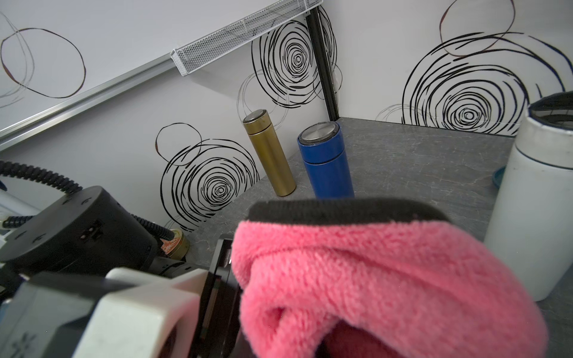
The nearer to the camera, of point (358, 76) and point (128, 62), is point (128, 62).
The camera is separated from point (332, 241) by 54 mm.
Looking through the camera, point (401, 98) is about 617 mm away.
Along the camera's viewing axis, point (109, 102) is 472 mm out.
